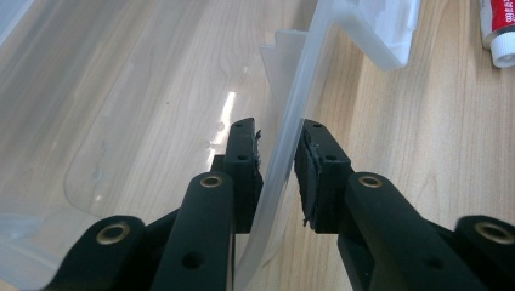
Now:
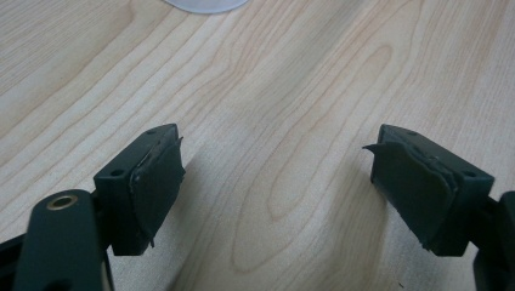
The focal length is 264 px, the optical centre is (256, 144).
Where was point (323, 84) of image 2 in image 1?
out of view
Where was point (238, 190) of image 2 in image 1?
out of view
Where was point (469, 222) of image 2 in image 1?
on the gripper
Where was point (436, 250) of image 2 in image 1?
on the gripper
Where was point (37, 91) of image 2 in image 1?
out of view
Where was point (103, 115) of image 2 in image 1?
out of view
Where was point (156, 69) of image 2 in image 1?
out of view
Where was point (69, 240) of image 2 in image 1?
on the gripper
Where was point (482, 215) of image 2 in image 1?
on the gripper
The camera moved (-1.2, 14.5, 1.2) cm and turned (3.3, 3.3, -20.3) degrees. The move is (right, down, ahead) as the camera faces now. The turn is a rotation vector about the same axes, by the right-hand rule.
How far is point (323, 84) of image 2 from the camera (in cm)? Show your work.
In image 1: out of view, so can't triangulate
Depth by eye ≈ 12.2 cm
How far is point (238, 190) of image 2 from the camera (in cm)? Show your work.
In image 1: out of view, so can't triangulate
Depth by eye ≈ 10.1 cm
